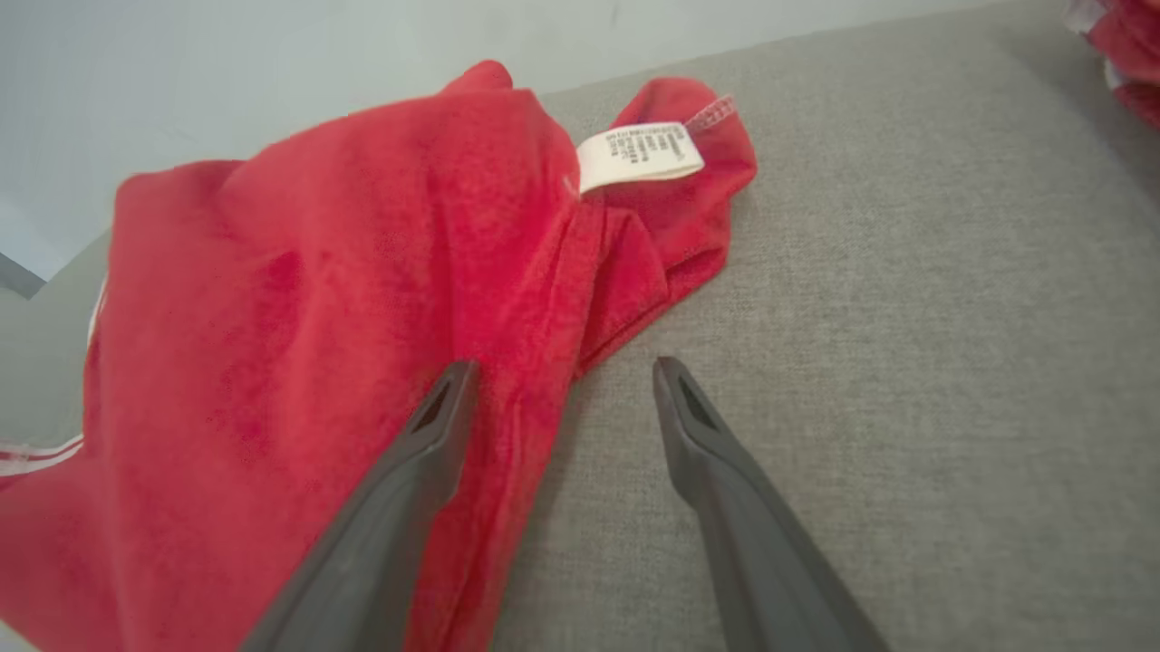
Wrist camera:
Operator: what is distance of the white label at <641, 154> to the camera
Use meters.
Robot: 0.119 meters
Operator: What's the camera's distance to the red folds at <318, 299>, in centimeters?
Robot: 10.5 centimeters
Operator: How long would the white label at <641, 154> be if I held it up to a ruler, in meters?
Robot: 0.033 meters
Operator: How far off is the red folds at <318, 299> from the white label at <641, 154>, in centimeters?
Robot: 9.0 centimeters
